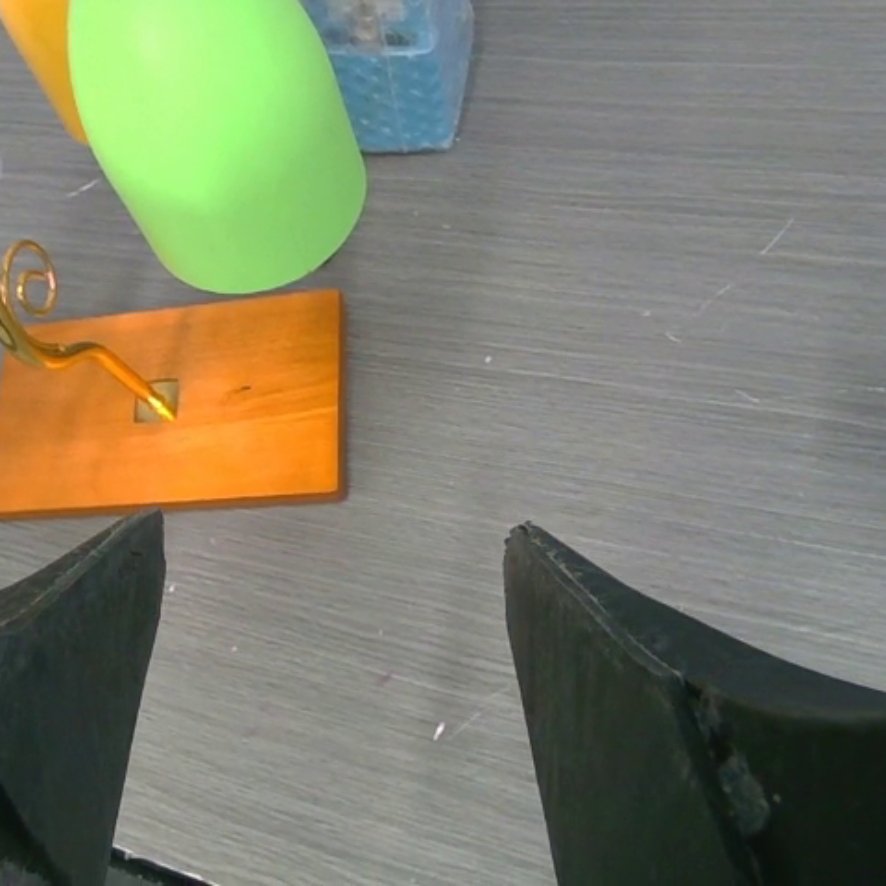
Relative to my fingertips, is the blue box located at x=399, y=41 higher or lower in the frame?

higher

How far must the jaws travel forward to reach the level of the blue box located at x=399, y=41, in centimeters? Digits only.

36.7

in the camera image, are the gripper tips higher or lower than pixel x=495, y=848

higher

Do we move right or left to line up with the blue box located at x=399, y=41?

right

